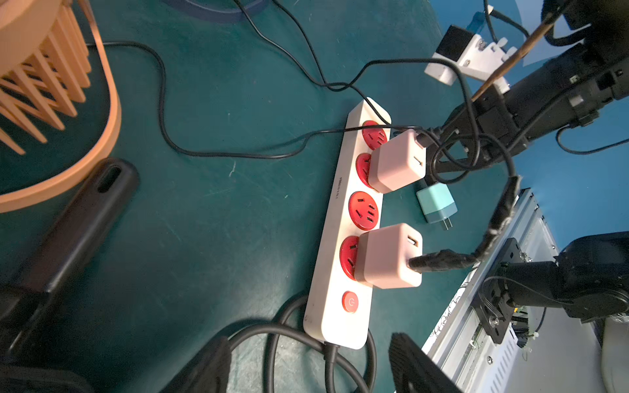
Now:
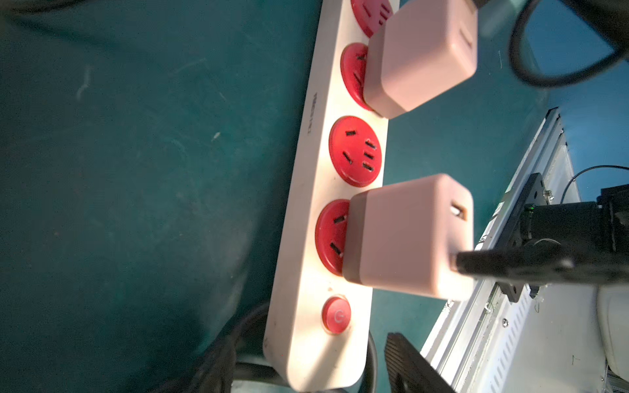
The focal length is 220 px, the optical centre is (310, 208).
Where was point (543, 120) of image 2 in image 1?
[517, 197]
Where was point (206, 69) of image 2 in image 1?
[284, 162]
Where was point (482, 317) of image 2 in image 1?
[467, 351]
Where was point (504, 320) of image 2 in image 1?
[489, 358]
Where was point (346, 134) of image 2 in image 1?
[358, 200]
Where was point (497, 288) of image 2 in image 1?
[481, 329]
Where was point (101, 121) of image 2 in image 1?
[237, 187]
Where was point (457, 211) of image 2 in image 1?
[412, 242]
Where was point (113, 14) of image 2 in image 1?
[248, 139]
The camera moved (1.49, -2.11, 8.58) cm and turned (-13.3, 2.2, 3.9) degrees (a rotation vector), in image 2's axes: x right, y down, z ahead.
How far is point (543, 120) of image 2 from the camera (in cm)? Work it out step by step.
Same point in image 1: (517, 197)
Lens distortion: small
With the camera's turn undone = (517, 197) rotated by (13.3, -2.2, -3.9) degrees = (508, 131)
Disparity in x = 508 - 543 = -35 px
Pixels from centre = 508 - 310 = 198 px
Depth = (focal length * move right - pixels from centre * move ahead) / disparity = (220 * 1.49 - 198 * 8.58) / (-35) = (327.8 - 1698.84) / (-35) = -1371.04 / (-35) = 39.2 cm
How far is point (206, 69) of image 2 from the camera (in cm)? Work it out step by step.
Same point in image 1: (284, 162)
Lens distortion: small, but non-square pixels can throw off triangulation
Estimated depth: about 11.2 cm
